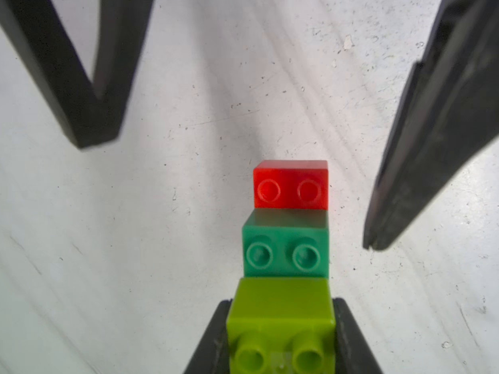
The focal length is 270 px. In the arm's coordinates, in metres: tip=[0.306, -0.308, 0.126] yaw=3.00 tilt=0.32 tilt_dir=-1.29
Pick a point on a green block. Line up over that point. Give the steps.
Green block: at (285, 254)
Where the gripper would land: (282, 311)
Offset right in the picture: about 0.003 m
Offset up in the picture: about 0.024 m
Picture right, in the arm's axes = (cos(yaw), sin(yaw)) = (cos(3.00), sin(3.00)) = (-0.990, 0.141)
Picture up, in the arm's axes = (-sin(yaw), cos(yaw)) = (-0.141, -0.990)
Move = offset right * picture right + offset up * picture up = 0.003 * (-0.990, 0.141) + 0.024 * (-0.141, -0.990) = (-0.006, -0.023) m
New position = tip + move = (0.306, -0.308) + (-0.006, -0.023) = (0.300, -0.331) m
Length of the move = sqrt((-0.006)^2 + (-0.023)^2) = 0.024 m
Lined up before moving (within 0.02 m)? 0.024 >= 0.02, so no
